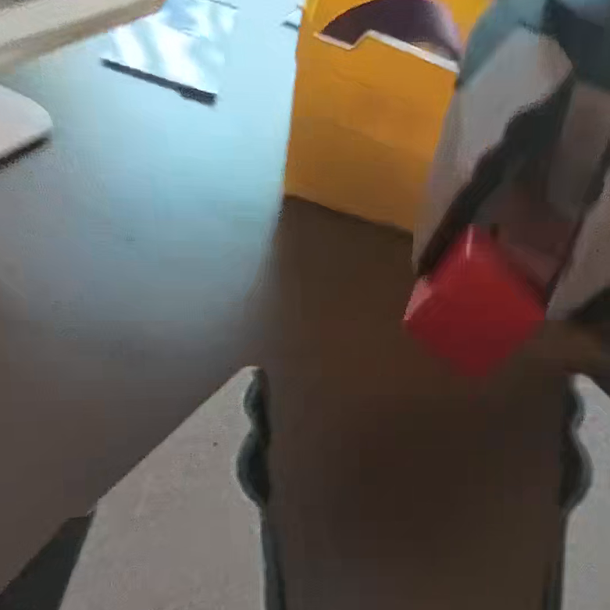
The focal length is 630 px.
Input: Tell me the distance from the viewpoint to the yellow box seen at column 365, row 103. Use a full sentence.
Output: From where the picture was taken, the yellow box seen at column 365, row 103 is about 362 mm away.
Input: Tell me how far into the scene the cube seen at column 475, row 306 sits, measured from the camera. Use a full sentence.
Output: From the viewpoint of this photo, the cube seen at column 475, row 306 is 152 mm away.
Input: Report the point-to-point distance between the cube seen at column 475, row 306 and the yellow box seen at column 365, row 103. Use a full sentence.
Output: The distance from the cube seen at column 475, row 306 to the yellow box seen at column 365, row 103 is 233 mm.
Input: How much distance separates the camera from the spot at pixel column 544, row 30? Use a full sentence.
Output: The camera is separated from the spot at pixel column 544, row 30 by 218 mm.
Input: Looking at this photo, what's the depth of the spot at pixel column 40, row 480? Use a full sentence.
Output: The camera sees the spot at pixel column 40, row 480 at a depth of 219 mm.
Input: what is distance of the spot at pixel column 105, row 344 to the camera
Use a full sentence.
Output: The spot at pixel column 105, row 344 has a depth from the camera of 276 mm.
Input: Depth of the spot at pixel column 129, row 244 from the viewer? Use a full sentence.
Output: From the lens, the spot at pixel column 129, row 244 is about 334 mm away.
